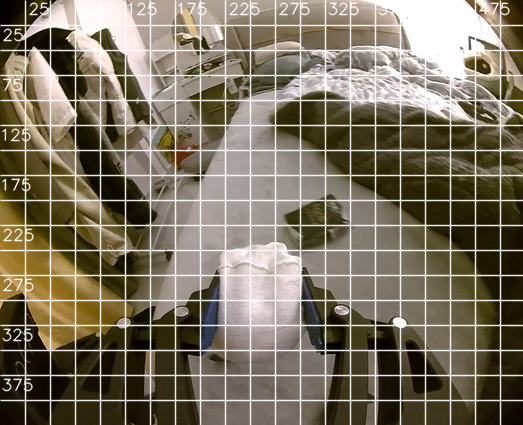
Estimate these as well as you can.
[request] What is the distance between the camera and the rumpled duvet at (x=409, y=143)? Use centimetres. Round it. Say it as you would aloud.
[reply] Twenty-two centimetres
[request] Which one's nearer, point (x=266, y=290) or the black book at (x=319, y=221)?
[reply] Point (x=266, y=290)
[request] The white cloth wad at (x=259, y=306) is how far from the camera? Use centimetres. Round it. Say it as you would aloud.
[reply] Nine centimetres
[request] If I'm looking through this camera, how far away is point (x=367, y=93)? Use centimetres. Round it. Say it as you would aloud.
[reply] Fifty centimetres
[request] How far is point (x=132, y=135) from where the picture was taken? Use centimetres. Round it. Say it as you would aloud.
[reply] Ninety-two centimetres
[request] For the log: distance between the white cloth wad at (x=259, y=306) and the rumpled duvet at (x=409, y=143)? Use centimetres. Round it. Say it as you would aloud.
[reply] Thirty centimetres
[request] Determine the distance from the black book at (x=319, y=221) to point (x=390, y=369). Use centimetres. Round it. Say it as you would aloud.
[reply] Twenty centimetres
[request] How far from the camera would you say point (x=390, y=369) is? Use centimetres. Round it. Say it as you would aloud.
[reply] Four centimetres
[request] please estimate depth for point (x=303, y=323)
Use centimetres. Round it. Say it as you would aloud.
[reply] Nine centimetres
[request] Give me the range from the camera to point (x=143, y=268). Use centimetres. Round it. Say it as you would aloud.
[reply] Ninety-three centimetres
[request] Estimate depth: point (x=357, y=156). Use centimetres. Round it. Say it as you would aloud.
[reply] Twenty-six centimetres
